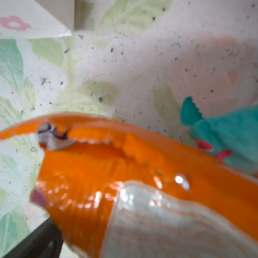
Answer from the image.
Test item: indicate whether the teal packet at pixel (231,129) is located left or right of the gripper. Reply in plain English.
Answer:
Going by the photo, right.
